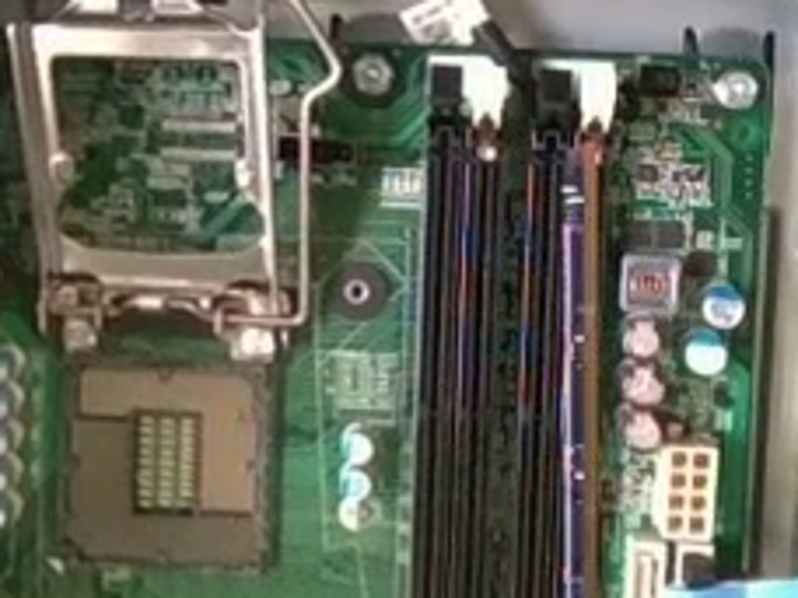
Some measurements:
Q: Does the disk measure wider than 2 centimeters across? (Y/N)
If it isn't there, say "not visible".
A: not visible
Q: Do you have the empty cpu socket in sight? (Y/N)
A: Y
